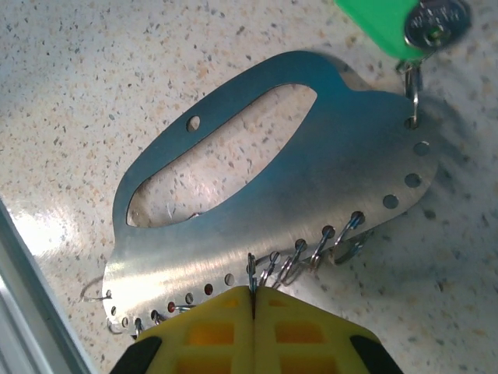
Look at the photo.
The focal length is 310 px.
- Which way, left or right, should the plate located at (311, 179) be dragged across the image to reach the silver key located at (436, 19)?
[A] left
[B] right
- B
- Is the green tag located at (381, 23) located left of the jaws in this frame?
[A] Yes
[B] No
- B
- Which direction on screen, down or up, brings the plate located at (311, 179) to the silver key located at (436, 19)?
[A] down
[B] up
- B
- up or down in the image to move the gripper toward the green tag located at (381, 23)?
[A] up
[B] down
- A
